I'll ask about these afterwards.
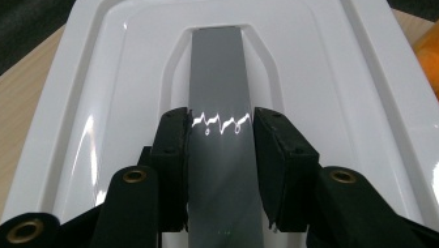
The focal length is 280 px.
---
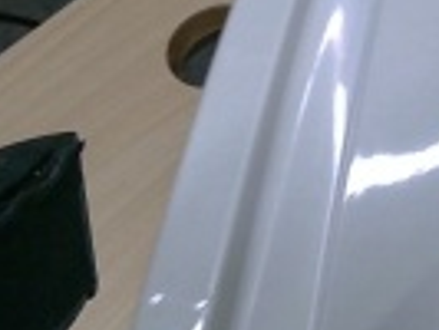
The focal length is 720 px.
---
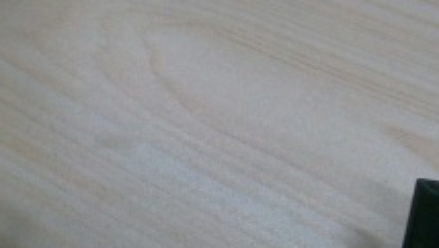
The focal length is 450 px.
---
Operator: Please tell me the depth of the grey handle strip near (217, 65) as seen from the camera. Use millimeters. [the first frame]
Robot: around 134 mm
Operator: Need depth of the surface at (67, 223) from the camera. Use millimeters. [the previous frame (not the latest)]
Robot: around 87 mm
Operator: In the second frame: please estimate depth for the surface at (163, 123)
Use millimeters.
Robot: around 340 mm
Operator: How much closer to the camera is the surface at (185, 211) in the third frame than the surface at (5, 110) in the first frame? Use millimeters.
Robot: 183 mm
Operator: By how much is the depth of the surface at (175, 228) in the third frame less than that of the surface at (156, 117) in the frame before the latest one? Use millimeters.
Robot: 242 mm
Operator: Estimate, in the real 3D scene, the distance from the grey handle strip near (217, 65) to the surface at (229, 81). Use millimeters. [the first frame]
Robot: around 13 mm
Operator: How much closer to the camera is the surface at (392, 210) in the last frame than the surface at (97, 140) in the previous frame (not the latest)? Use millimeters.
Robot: 235 mm
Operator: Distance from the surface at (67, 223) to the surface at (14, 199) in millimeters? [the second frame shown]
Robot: around 9 mm
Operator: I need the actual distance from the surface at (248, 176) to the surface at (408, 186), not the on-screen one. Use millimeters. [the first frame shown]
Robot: around 69 mm
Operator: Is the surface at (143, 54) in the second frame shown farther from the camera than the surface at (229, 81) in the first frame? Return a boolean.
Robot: true
